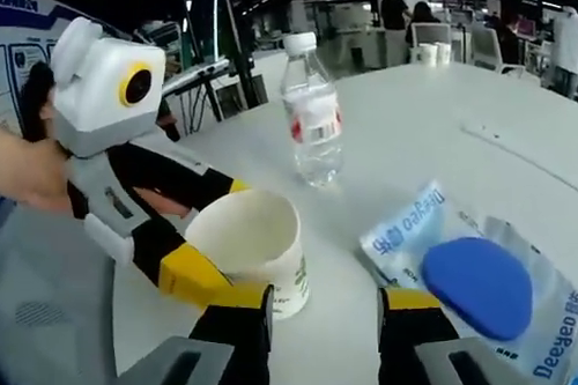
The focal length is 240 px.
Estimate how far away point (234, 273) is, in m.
0.12
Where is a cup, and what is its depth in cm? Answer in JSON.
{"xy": [246, 231], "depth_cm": 15.2}
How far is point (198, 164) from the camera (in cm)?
17.0
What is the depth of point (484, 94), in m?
0.50
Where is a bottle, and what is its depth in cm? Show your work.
Pixel: (308, 90)
Opposite edges: (286, 114), (337, 103)
Apparent span = √((337 - 286)² + (114 - 103)²) = 52 px
Physical span ≈ 5.4 cm
Depth = focal length · physical span / apparent span = 240 · 5.4 / 52 = 24.9 cm
